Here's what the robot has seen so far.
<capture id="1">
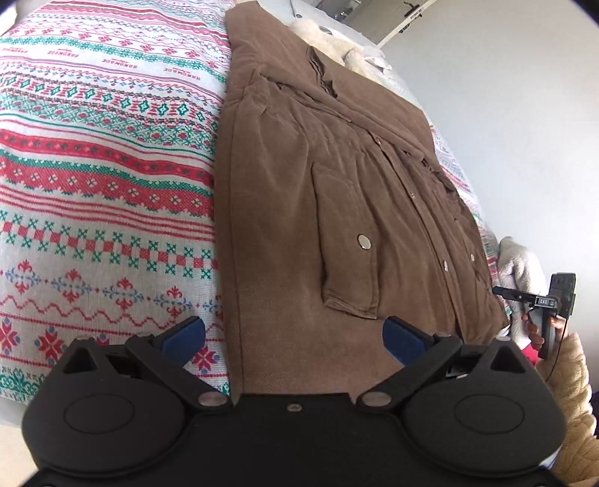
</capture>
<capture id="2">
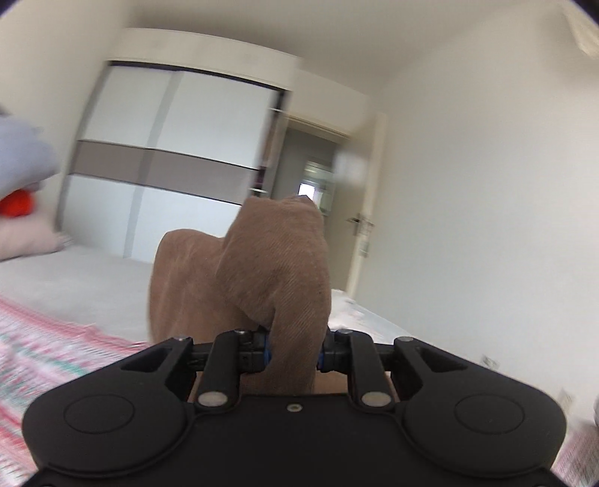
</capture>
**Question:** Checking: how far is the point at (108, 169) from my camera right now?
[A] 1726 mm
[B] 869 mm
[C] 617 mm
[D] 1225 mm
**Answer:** [A]

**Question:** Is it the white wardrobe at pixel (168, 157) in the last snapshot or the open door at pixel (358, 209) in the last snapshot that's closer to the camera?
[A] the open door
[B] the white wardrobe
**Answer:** [B]

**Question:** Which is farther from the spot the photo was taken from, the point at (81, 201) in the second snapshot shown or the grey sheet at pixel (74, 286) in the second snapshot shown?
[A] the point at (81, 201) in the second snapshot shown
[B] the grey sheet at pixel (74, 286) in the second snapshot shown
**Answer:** [A]

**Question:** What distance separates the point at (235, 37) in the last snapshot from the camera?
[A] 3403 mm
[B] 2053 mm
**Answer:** [B]

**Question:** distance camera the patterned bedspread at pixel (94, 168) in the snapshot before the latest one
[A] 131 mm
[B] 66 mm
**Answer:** [A]

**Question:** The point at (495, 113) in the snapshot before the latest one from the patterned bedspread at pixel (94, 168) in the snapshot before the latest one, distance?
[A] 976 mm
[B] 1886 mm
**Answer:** [B]

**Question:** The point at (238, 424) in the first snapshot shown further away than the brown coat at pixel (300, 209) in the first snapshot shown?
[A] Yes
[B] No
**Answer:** [B]

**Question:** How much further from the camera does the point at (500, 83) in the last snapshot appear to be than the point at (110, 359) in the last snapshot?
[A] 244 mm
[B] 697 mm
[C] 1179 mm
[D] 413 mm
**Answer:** [B]

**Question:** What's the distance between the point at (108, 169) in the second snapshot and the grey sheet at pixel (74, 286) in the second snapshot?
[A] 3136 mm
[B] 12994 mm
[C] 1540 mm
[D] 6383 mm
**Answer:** [C]

